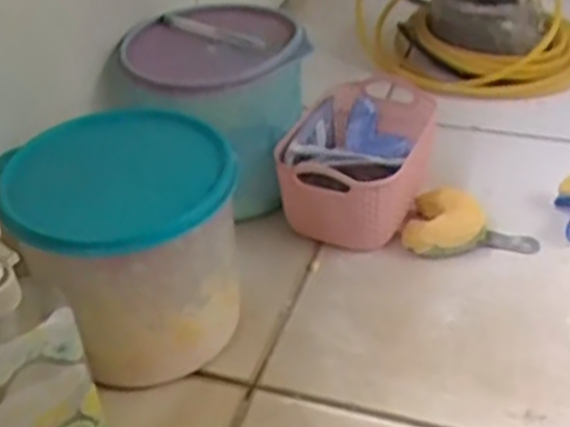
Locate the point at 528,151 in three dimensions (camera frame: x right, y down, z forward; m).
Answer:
(0.246, -0.063, 0.809)

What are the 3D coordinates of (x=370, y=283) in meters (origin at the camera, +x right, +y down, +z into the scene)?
(0.073, 0.060, 0.687)

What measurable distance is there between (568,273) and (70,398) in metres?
0.416

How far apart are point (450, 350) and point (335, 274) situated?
0.409ft

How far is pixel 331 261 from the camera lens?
27.64 inches

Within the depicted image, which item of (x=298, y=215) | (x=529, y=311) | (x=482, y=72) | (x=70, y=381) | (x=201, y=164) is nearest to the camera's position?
(x=70, y=381)

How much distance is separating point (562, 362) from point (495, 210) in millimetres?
183

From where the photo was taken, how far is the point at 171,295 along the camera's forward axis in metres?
0.549

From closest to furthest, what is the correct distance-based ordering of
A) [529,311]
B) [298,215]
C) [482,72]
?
1. [529,311]
2. [298,215]
3. [482,72]

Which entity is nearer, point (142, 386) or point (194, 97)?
point (142, 386)

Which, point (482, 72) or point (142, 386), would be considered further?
point (482, 72)

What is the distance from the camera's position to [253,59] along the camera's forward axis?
2.341 ft

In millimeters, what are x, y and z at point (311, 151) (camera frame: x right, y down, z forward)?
(24, -57, 733)

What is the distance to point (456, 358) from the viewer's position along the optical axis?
1.999ft

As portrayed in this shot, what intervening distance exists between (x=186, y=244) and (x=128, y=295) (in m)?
0.054

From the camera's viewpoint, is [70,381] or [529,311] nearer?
[70,381]

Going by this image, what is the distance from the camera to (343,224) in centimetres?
69.5

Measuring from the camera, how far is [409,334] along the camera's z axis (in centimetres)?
63.3

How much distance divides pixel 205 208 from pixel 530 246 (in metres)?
0.317

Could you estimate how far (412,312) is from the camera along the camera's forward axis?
0.653 meters

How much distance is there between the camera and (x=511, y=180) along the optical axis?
783 mm

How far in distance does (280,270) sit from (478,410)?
21.0cm

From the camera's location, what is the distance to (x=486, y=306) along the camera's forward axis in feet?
2.120
